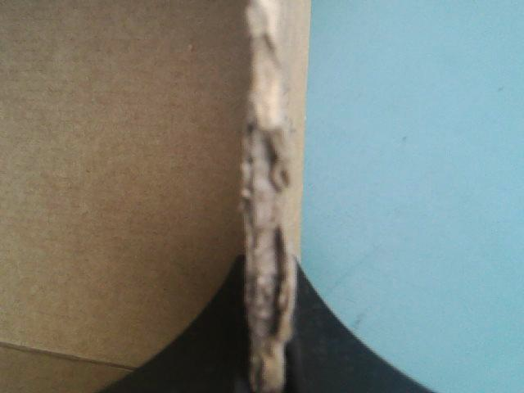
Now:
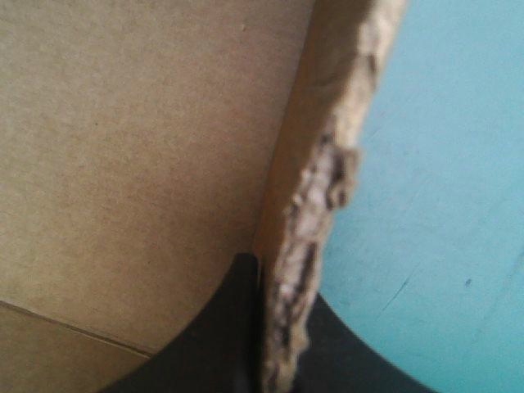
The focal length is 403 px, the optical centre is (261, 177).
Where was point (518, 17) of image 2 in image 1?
[354, 132]
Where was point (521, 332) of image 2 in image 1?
hidden
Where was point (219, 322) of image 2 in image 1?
on the gripper
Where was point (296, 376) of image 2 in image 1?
on the gripper
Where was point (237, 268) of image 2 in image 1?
on the gripper
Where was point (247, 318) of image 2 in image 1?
on the gripper
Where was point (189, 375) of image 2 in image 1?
on the gripper
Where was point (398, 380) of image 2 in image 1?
on the gripper
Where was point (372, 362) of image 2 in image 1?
on the gripper
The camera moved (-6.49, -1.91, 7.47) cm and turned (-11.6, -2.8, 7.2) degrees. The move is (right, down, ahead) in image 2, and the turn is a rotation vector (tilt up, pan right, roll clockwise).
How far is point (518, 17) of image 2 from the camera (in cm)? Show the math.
In image 1: (354, 132)
Lens distortion: small
Without the rotation = (354, 132) rotated by (11.6, 2.8, -7.2) degrees = (368, 32)
Parallax in x = 368 − 518 = -150 px
Pixels from centre = 368 − 261 = 107 px
Depth = (focal length × move right − pixels from centre × move ahead) ÷ parallax = (403 × (-6.49) − 107 × 7.47) ÷ (-150) = (-2615.47 − 799.29) ÷ (-150) = -3414.76 ÷ (-150) = 22.8 cm
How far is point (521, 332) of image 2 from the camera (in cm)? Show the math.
In image 1: hidden, so can't triangulate
Estimated depth ≈ 23.9 cm
